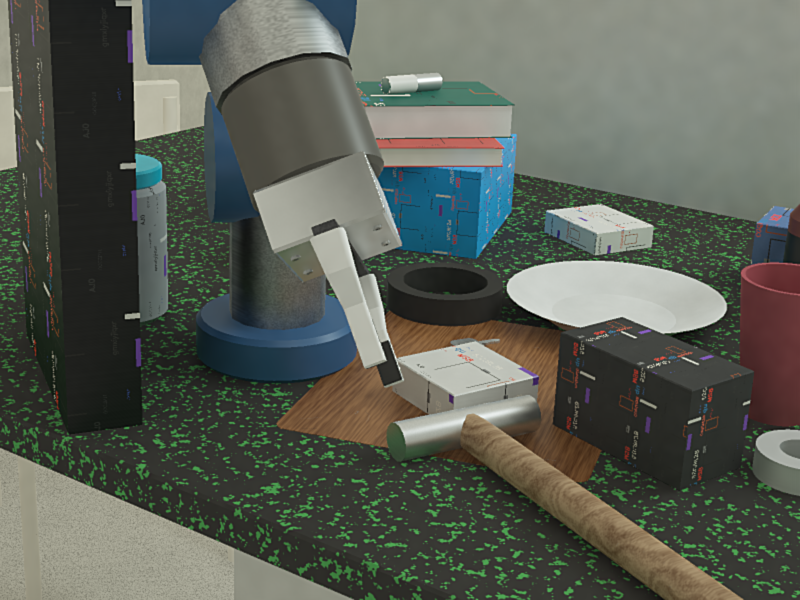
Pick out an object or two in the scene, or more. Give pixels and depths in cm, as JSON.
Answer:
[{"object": "battery", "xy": [411, 83], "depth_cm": 136.8}, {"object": "hammer", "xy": [552, 490], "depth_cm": 82.1}]

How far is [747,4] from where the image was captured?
1442mm

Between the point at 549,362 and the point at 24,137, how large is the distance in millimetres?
442

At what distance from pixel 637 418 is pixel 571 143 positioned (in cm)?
76.8

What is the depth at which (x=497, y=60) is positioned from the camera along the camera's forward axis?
5.376 feet

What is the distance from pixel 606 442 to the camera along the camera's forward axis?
0.919 m

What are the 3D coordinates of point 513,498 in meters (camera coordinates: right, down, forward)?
(0.073, 0.127, 0.855)

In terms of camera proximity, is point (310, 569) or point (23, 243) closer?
point (310, 569)

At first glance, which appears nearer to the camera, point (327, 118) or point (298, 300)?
point (327, 118)

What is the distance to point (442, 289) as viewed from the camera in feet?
4.024

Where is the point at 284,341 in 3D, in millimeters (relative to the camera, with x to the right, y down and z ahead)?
(-87, 31, 1001)

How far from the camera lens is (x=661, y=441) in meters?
0.877

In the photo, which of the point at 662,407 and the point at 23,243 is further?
the point at 23,243

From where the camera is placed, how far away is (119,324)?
0.903 meters

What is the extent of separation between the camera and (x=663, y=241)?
1411 mm

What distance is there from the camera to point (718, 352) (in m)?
1.113

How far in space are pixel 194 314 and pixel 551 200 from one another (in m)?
0.551

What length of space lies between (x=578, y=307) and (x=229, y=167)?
379 millimetres
